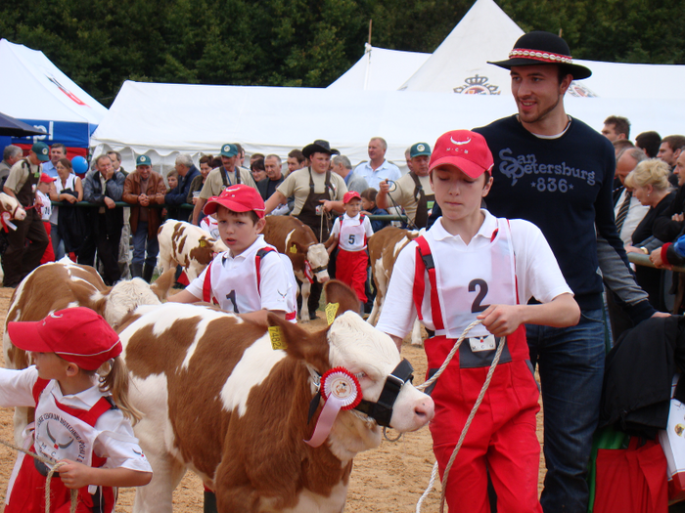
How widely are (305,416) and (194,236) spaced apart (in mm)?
8429

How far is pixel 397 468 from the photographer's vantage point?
499 cm

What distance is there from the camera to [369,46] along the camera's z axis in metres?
24.4

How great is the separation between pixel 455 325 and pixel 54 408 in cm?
153

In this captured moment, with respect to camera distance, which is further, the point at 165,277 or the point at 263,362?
the point at 165,277

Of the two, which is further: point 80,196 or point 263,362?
point 80,196

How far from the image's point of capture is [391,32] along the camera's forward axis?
141 feet

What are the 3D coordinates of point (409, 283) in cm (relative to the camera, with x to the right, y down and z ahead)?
(26, 10, 257)

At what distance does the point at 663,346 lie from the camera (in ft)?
9.64

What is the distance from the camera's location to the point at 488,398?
97.0 inches

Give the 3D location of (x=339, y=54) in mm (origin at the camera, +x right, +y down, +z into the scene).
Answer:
(-198, -11708, 38906)

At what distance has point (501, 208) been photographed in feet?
9.87

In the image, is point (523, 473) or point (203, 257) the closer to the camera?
point (523, 473)

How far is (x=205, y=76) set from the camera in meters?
38.8

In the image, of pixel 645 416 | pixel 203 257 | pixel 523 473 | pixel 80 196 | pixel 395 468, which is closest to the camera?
pixel 523 473

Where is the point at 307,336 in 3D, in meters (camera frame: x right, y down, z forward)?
(-0.14, 0.31, 2.62)

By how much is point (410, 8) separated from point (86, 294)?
42.8 m

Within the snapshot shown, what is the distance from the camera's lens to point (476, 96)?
1571cm

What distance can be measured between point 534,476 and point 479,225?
95 centimetres

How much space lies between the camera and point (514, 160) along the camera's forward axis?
2.97 m

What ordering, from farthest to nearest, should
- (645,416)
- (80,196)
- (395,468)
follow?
(80,196)
(395,468)
(645,416)

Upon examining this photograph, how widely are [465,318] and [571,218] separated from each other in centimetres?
78

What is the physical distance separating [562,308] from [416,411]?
653 millimetres
